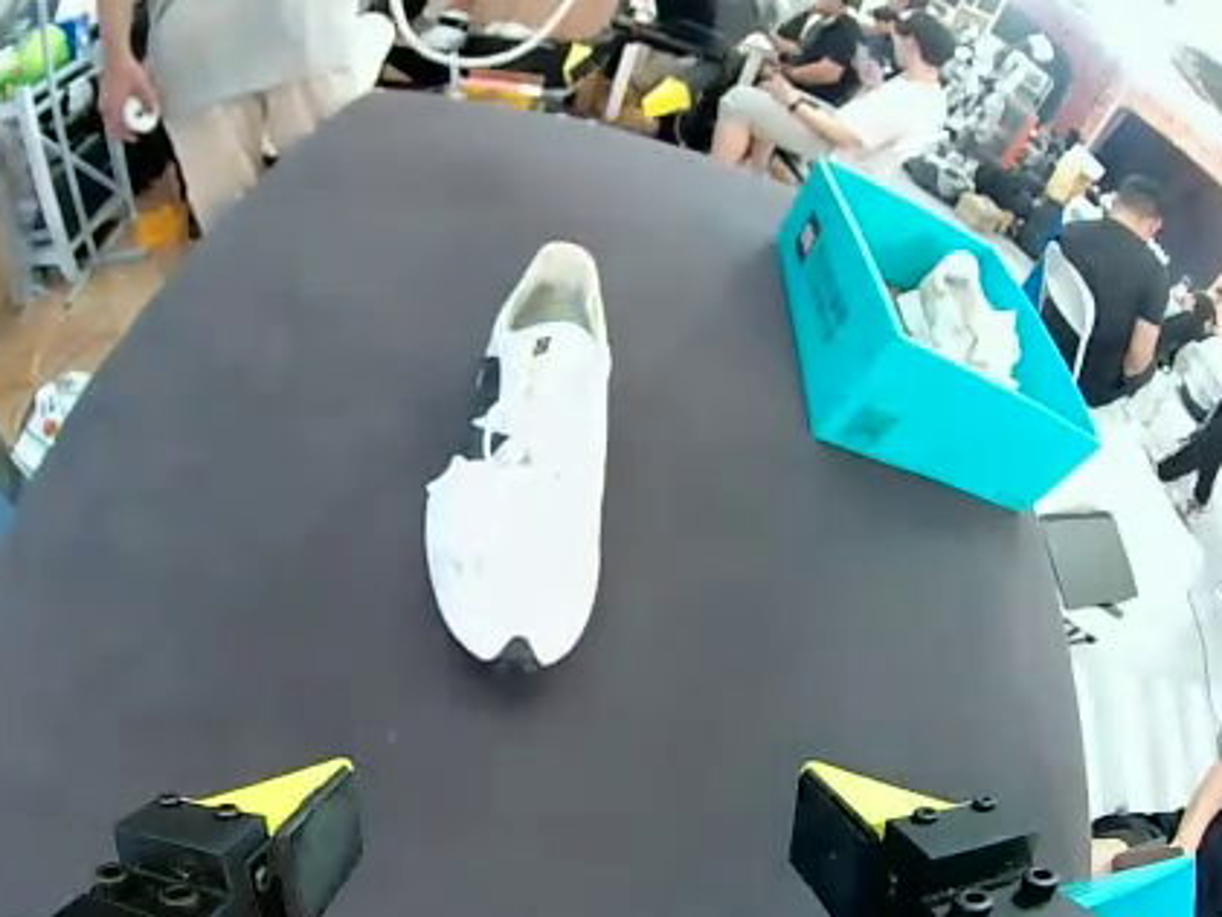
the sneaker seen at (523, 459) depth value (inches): 14
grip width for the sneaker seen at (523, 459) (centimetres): 9
